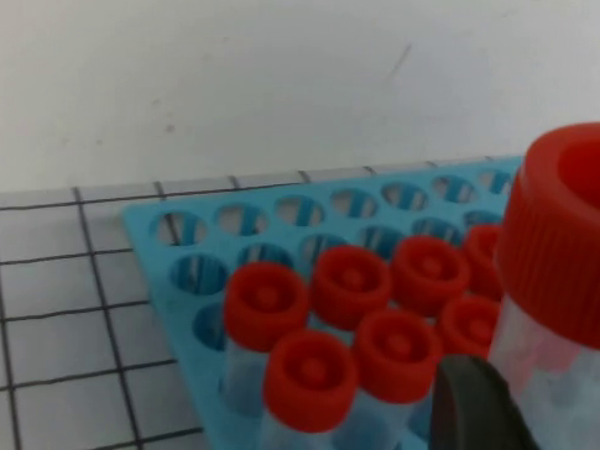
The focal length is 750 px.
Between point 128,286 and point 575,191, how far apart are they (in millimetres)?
357

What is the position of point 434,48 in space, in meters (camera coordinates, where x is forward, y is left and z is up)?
(0.492, -0.087, 0.115)

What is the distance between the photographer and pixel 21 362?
376 millimetres

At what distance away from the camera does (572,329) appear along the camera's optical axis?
3.98 inches

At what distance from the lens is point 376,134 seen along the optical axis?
521mm

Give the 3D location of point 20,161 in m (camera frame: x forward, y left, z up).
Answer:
(0.460, 0.172, 0.039)

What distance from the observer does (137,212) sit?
0.38 m

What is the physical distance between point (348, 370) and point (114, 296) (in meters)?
0.23

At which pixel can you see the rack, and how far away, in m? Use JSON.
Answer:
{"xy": [188, 254], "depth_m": 0.354}

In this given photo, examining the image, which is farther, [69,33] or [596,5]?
[596,5]

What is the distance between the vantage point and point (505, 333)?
113mm

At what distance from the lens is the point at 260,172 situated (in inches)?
20.00

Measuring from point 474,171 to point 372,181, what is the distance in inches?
2.70

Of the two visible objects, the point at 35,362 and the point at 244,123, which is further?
the point at 244,123

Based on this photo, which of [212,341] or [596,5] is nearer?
[212,341]

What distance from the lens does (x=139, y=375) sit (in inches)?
15.12

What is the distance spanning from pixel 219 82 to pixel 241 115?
29mm

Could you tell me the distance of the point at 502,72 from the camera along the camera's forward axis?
52.4 centimetres

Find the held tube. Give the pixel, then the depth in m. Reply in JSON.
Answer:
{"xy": [583, 303], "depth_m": 0.098}
